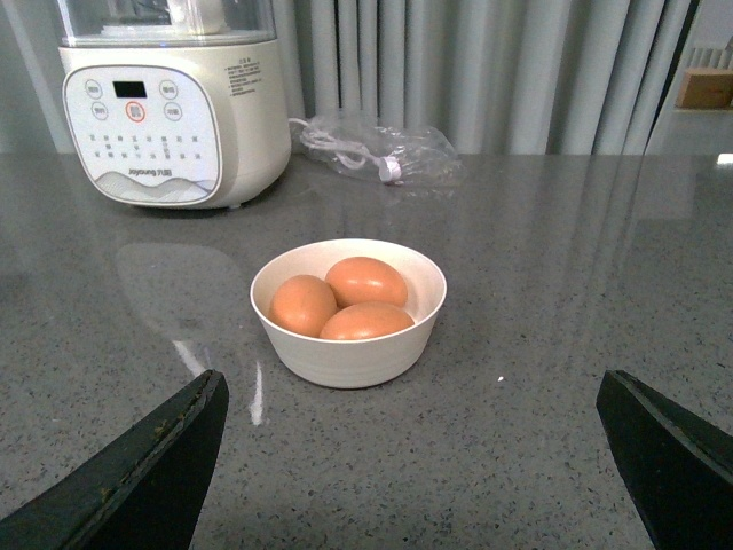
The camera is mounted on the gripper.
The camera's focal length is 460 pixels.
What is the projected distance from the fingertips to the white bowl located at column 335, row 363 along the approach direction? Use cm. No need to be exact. 11 cm
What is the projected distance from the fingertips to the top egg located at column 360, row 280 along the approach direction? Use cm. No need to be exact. 18 cm
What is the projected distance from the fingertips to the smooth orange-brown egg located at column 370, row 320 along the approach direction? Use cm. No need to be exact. 13 cm
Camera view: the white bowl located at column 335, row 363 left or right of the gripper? left
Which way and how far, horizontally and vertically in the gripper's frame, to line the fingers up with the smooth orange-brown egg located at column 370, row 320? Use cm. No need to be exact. 1 cm left / 7 cm down
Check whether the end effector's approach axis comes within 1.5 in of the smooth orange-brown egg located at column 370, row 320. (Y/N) N
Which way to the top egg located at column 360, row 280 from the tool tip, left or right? left
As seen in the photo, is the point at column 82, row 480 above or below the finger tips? below
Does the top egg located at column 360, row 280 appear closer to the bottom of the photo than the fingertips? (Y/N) N
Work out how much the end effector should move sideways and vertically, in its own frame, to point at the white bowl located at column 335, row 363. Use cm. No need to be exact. 3 cm left / 9 cm down
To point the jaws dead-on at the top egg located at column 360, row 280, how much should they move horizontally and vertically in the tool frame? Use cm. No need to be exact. 1 cm left / 8 cm down
